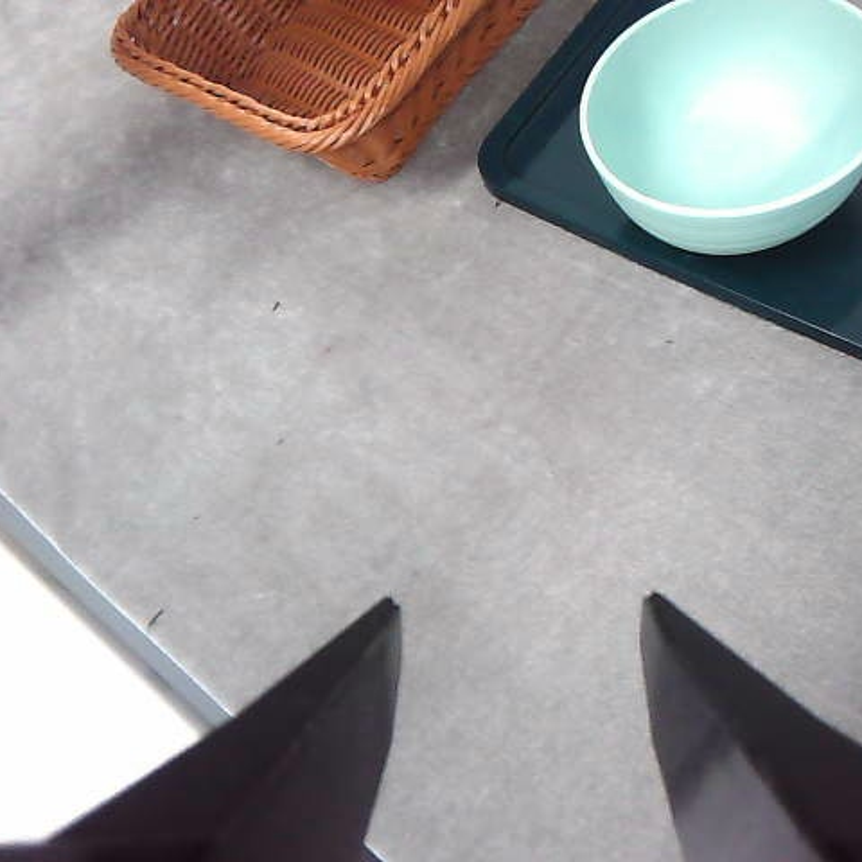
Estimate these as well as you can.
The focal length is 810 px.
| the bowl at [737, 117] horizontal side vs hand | right |
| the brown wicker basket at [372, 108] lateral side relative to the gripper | left |
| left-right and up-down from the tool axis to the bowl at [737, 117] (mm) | right 100, then up 70 |
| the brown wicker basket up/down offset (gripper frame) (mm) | up 74 |
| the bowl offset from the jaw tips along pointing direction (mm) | 293 |
